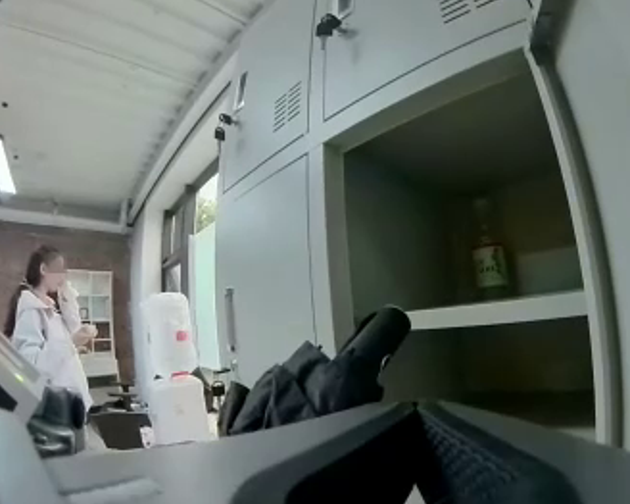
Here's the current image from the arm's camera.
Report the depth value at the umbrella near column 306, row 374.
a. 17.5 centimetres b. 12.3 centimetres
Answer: a
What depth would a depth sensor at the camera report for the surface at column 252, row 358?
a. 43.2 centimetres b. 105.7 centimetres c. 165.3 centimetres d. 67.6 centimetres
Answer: a
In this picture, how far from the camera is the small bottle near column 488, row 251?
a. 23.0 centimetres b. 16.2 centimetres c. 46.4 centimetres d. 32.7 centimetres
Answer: c
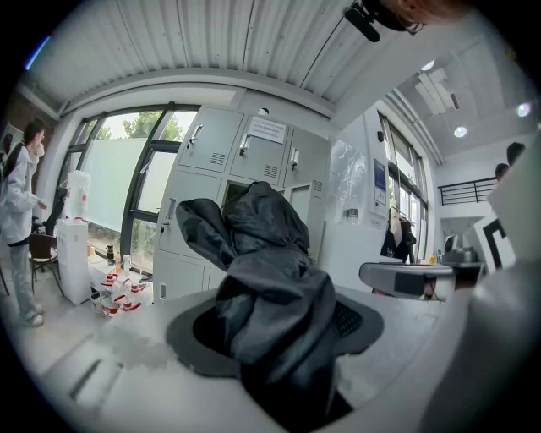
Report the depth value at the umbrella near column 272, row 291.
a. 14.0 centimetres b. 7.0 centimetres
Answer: b
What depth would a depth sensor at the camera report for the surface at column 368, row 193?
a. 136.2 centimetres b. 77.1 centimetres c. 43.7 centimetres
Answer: a
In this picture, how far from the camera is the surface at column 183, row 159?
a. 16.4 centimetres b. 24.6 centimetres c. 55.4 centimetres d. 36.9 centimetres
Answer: c
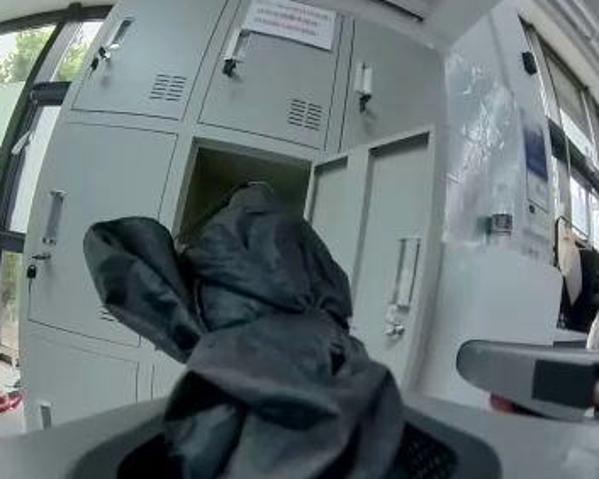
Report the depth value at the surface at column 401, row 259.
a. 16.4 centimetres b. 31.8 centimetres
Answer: b
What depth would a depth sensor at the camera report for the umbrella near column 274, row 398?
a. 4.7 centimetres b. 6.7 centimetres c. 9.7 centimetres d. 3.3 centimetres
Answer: b
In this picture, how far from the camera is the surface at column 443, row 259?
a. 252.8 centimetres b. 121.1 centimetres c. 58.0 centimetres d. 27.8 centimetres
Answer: c
